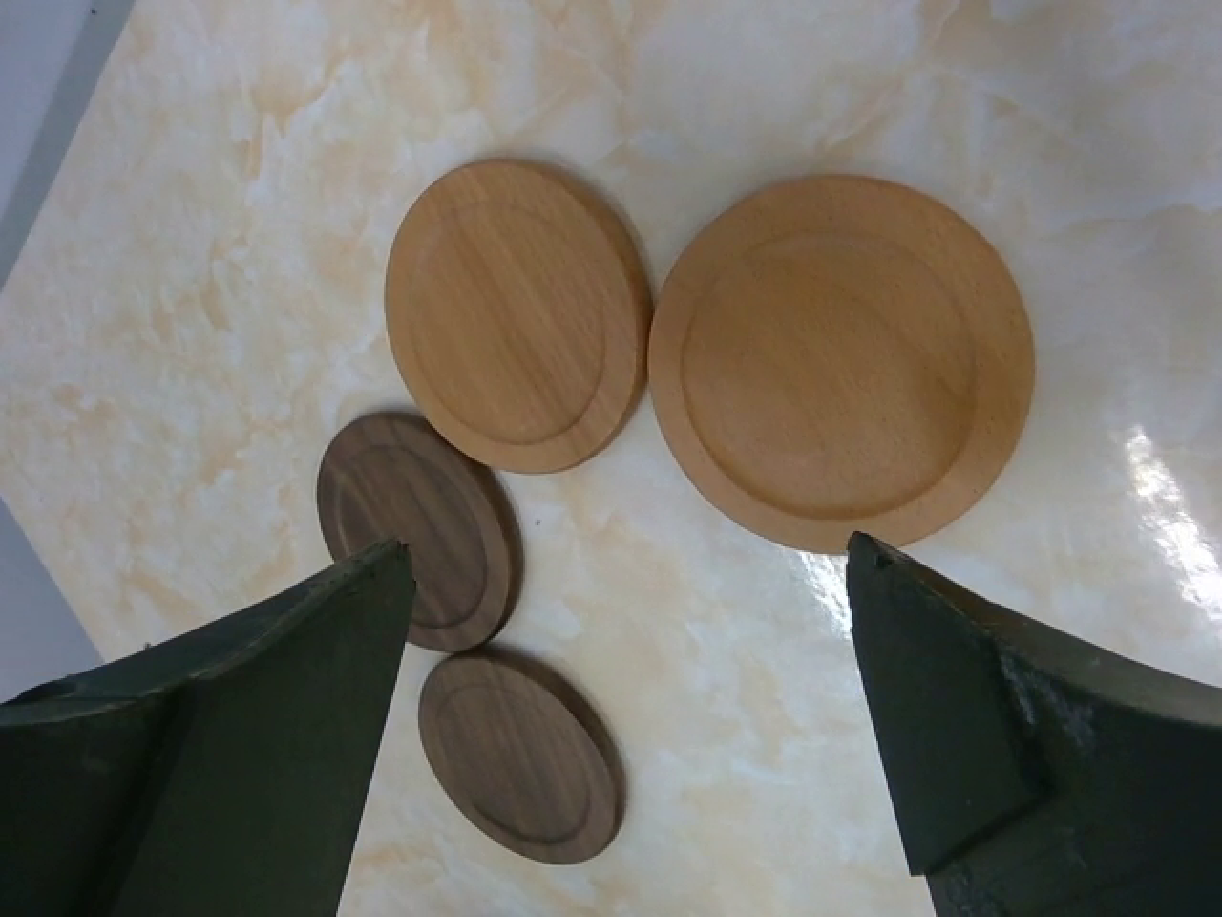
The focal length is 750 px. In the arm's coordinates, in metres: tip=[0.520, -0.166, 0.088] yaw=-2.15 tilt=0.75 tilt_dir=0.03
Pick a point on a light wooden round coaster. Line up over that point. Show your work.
Light wooden round coaster: pixel (842, 358)
Going straight down, the gripper lands at: (729, 478)
Gap right in the picture: about 0.027 m
Gap up in the picture: about 0.033 m
Picture right, in the arm's axes = (cos(yaw), sin(yaw)) = (cos(-2.15), sin(-2.15)) = (-0.547, -0.837)
Picture up, in the arm's axes = (-sin(yaw), cos(yaw)) = (0.837, -0.547)
Move = gap right * picture right + gap up * picture up = 0.027 * (-0.547, -0.837) + 0.033 * (0.837, -0.547) = (0.013, -0.041) m
New position = tip + move = (0.520, -0.166) + (0.013, -0.041) = (0.533, -0.207) m
Length of the move = sqrt(0.013^2 + (-0.041)^2) = 0.043 m
Lined up to begin with (within 0.02 m)? 0.043 >= 0.02, so no
